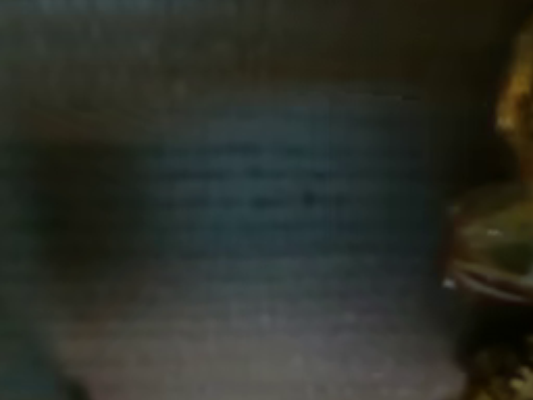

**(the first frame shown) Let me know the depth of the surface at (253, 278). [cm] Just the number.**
8.3

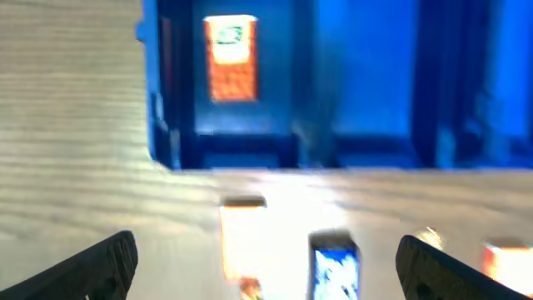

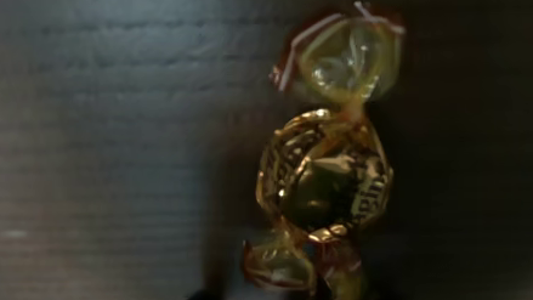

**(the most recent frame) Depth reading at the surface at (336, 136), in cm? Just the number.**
6.7

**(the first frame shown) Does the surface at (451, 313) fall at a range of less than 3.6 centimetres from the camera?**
No.

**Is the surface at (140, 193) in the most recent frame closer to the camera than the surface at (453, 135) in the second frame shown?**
Yes.

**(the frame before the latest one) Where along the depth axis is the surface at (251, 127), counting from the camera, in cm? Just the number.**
22.8

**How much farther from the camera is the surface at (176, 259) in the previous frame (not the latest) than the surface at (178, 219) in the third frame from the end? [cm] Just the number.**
16.5

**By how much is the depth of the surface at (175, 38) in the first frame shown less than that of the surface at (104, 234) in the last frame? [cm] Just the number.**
2.3

